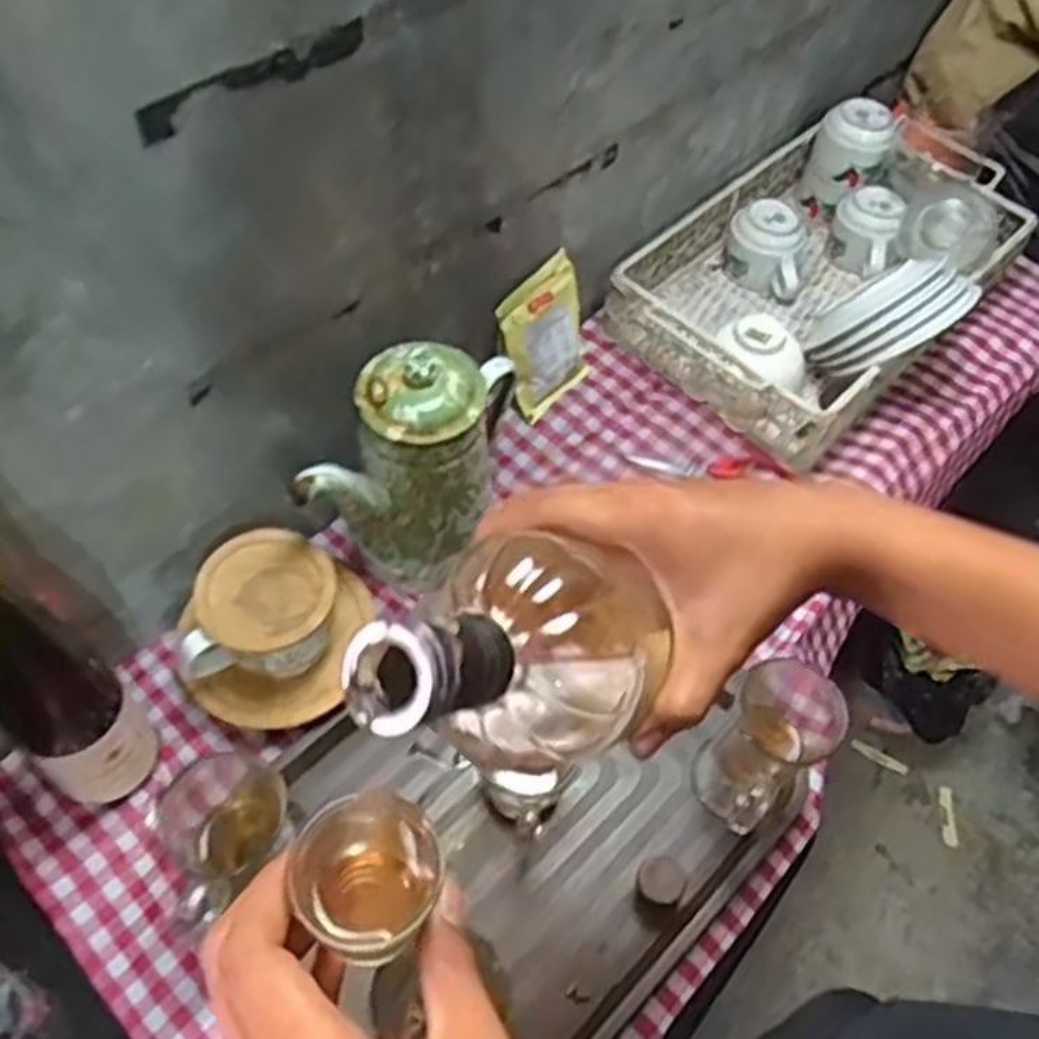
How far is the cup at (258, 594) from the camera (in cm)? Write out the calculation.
Edges: (190, 601), (335, 601)
True size: about 11.1 cm
Size in the image = 335 - 190 = 145 px
Focal length: about 930 px
Distance = focal length * true size / size in the image = 930 * 11.1 / 145 = 71.2 cm
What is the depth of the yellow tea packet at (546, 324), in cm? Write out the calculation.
Edges: (563, 248), (530, 422)
True size: about 16.6 cm
Size in the image = sqrt((563 - 530)^2 + (422 - 248)^2) = 177 px
Distance = focal length * true size / size in the image = 930 * 16.6 / 177 = 87.2 cm
